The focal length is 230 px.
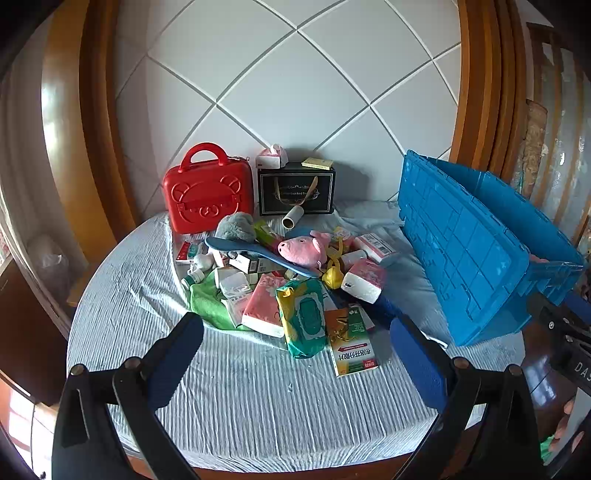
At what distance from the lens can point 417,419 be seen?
0.293 metres

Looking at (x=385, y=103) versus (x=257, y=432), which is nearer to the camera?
(x=257, y=432)

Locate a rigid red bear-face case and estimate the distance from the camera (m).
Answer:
[207,192], 0.617 m

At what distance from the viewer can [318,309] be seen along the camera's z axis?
44.7 cm

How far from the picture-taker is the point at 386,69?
62.3 centimetres

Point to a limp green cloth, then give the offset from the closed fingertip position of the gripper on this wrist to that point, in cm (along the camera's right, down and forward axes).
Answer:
(207, 299), offset (-20.1, 8.0, 35.7)

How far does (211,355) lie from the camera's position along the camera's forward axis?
415 mm

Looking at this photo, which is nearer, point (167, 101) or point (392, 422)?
point (392, 422)

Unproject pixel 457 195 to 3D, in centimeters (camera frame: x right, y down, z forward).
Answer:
(36.5, -12.1, 40.1)

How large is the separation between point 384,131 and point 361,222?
0.412 metres

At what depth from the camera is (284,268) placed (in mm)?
601

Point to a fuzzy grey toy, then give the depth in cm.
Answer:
[236,225], 50.8 cm

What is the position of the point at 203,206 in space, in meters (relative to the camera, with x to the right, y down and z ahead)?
(-0.273, -0.131, 0.636)

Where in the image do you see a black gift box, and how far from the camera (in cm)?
[296, 188], 79.1 cm

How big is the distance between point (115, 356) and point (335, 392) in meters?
0.500

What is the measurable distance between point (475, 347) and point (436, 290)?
0.669 feet

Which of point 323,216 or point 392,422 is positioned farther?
point 323,216

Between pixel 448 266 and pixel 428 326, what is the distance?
0.510 feet

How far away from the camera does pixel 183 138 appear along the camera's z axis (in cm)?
69.8

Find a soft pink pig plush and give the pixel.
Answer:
(303, 249)

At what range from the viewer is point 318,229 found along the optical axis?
0.720m

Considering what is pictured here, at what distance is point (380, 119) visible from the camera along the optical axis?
75.2cm
